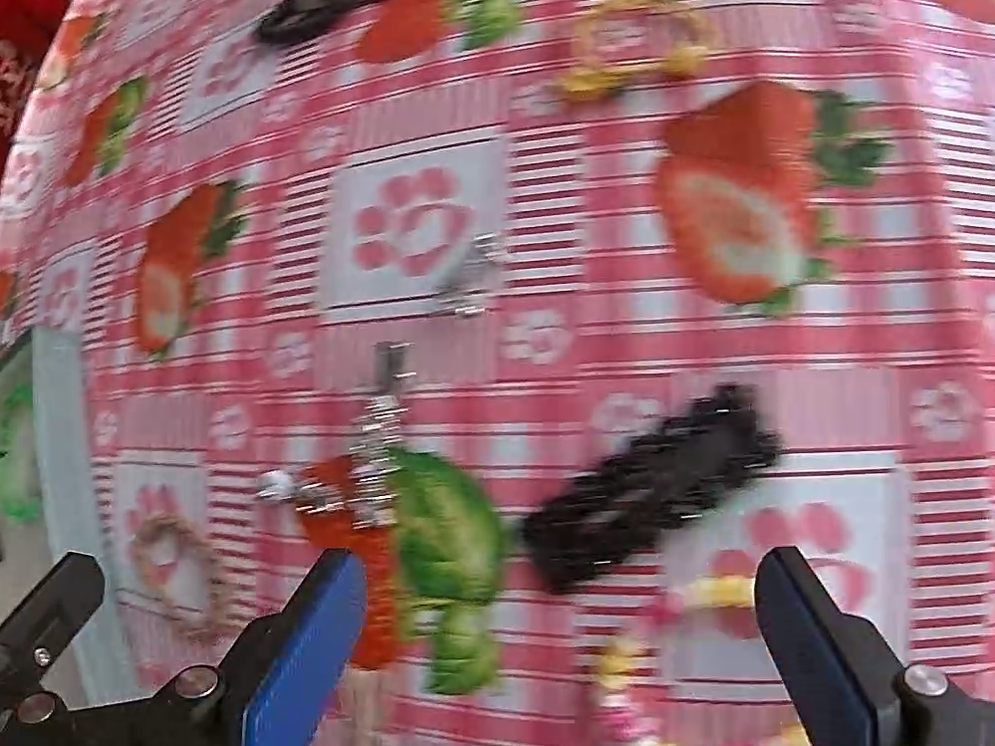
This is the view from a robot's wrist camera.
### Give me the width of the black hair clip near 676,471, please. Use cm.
2.6

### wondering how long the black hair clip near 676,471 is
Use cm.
7.9

